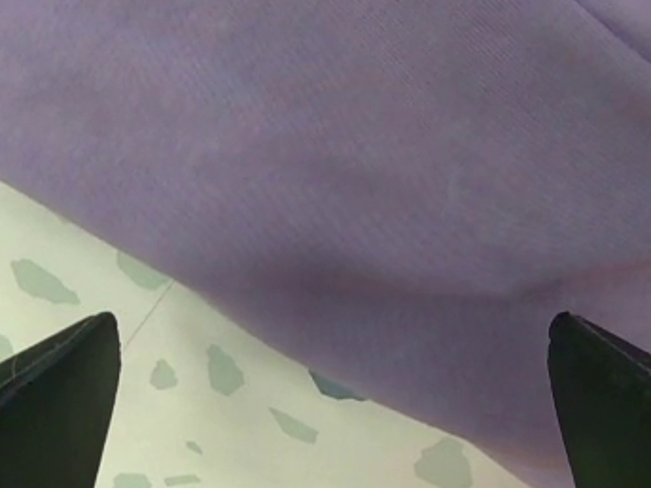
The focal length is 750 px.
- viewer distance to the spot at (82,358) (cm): 12.8
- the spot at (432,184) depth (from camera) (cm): 15.0
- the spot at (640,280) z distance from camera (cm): 15.6
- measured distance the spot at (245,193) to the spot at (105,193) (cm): 3.1
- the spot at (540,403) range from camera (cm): 17.8
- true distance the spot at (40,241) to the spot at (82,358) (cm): 5.3
